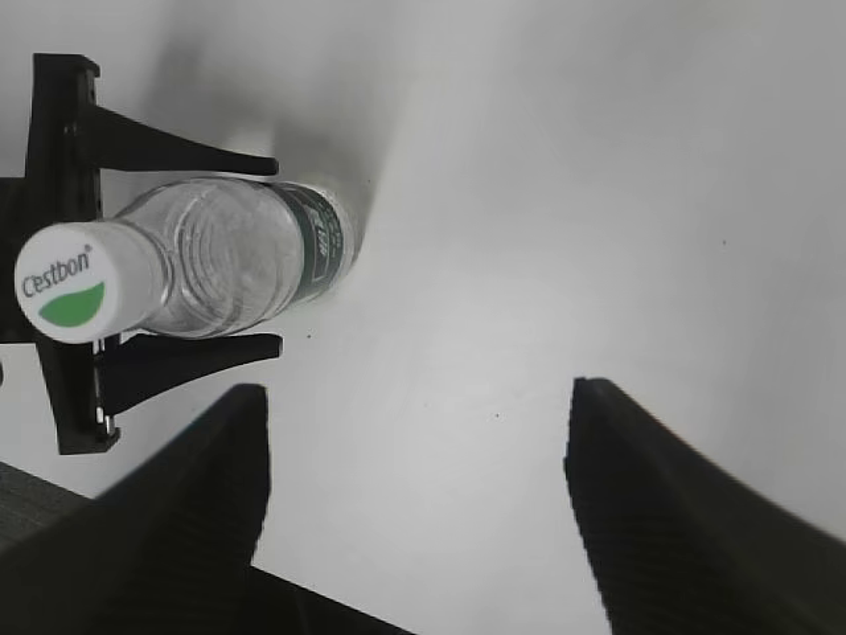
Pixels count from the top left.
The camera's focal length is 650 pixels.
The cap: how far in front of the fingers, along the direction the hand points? About 6 cm
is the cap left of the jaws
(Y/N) Y
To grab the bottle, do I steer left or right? Left
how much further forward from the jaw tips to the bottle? About 10 cm
